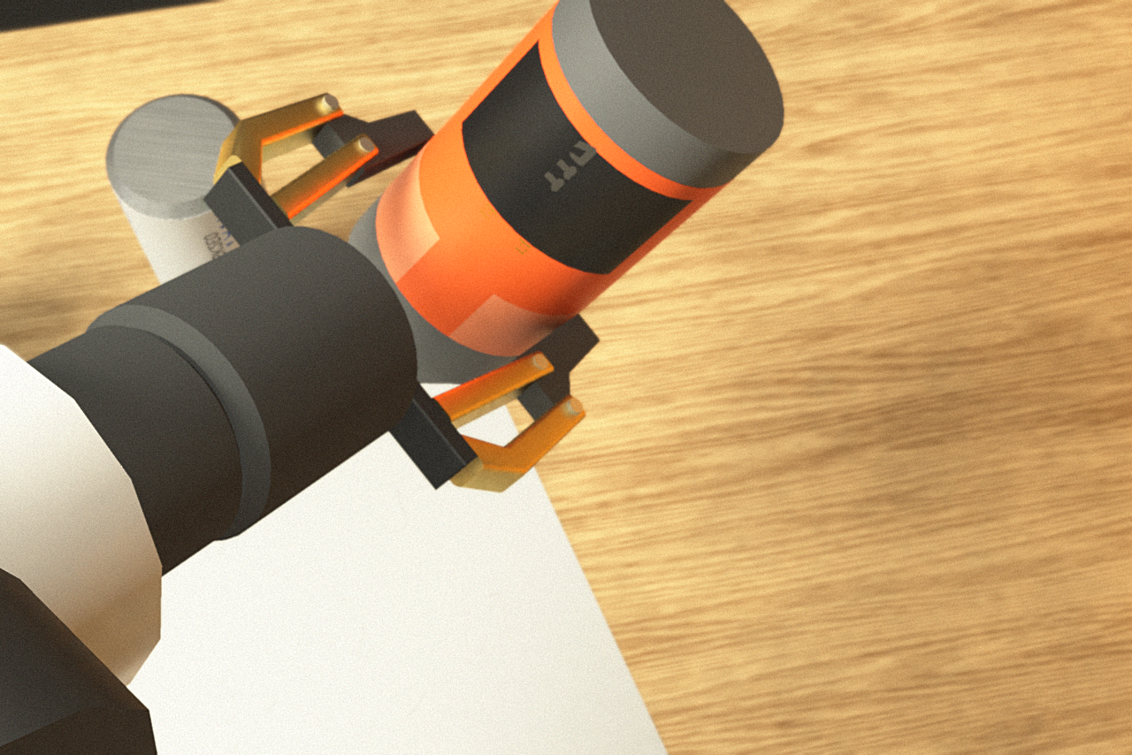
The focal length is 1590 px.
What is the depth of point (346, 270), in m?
0.366
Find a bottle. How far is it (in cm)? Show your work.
Position in the image: (567, 173)
Endpoints: (480, 85), (635, 263)
Apparent size = √((635 - 480)² + (263 - 85)²) = 236 px
Real size ≈ 6.2 cm
Depth = focal length · real size / apparent size = 1590 · 6.2 / 236 = 41.8 cm
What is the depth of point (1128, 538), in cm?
66.5
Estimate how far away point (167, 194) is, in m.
0.571
